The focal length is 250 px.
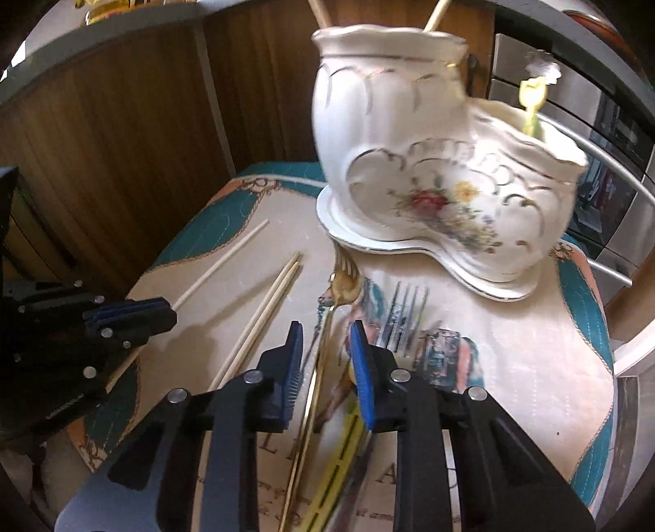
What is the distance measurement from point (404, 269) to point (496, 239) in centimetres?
7.6

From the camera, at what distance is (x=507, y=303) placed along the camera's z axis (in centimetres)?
14.9

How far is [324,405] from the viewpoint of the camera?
12.3 cm

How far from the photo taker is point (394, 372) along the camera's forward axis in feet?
0.258

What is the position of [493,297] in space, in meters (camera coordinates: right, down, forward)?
(0.107, 0.019, 0.133)

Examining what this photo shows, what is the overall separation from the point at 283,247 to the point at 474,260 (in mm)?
139

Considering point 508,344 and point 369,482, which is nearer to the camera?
point 369,482

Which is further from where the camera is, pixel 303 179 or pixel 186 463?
pixel 303 179

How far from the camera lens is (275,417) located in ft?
0.211

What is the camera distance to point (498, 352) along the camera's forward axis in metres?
0.128

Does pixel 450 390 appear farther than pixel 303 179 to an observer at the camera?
No

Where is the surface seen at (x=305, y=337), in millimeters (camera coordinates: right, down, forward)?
(-12, 42, 150)

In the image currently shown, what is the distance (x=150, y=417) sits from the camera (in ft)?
0.173

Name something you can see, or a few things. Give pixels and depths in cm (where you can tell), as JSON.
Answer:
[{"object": "steel oven", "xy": [614, 143]}, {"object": "yellow-handled utensil", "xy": [340, 463], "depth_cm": 9.6}, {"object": "silver fork", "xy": [405, 311], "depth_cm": 15.5}, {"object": "gold fork", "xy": [340, 282], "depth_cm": 17.1}, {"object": "holder", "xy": [430, 164], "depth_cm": 10.9}, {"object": "printed mat", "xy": [532, 368]}]

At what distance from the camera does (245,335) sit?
151 mm

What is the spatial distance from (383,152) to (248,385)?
11.3 cm

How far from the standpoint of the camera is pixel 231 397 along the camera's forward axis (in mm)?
65

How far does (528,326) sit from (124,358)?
262mm
